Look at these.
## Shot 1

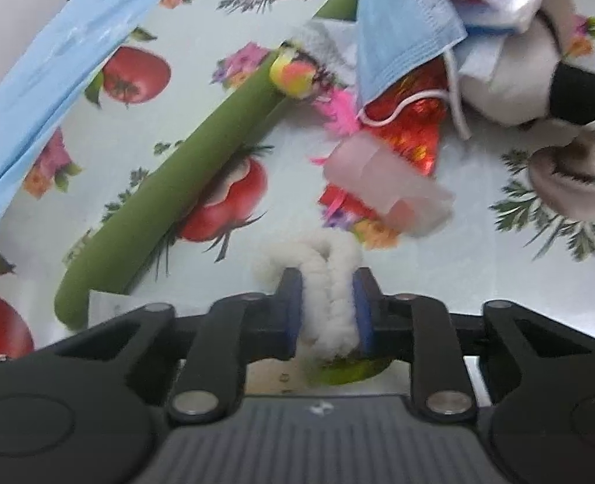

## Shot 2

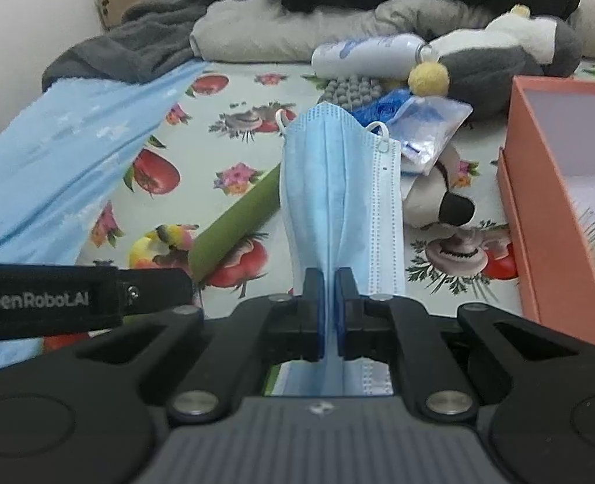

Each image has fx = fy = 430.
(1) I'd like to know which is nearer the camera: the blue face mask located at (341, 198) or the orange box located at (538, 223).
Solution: the blue face mask
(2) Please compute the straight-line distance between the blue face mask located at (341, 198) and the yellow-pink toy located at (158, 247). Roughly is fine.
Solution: about 9 cm
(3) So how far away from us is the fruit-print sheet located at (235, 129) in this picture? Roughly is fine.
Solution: about 59 cm
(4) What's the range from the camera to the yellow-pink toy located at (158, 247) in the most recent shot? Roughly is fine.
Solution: about 20 cm
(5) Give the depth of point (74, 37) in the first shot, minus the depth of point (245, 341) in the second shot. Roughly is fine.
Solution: 45 cm
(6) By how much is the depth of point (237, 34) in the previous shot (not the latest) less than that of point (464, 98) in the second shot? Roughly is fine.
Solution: 10 cm
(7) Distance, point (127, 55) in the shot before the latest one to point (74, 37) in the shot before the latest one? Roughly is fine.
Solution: about 27 cm
